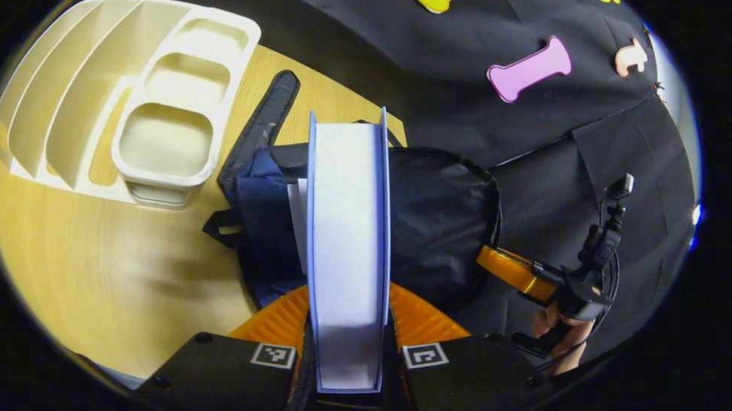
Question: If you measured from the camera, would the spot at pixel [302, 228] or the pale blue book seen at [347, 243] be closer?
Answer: the pale blue book seen at [347, 243]

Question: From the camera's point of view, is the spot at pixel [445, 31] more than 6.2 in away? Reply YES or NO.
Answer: YES

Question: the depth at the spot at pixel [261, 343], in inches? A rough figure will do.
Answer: approx. 3 in

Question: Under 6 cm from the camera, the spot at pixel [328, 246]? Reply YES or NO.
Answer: NO

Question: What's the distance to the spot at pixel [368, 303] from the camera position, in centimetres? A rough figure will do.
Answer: approx. 11 cm

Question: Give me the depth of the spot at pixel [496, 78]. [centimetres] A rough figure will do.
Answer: approx. 50 cm

